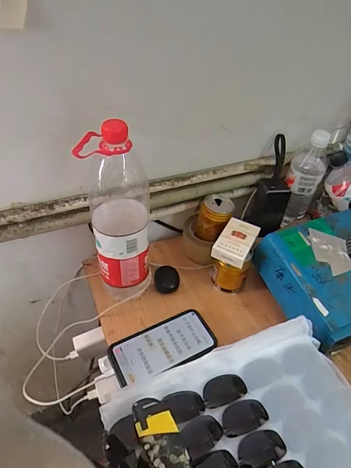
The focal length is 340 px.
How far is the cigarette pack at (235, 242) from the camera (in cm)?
57.5
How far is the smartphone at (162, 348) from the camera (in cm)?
53.3
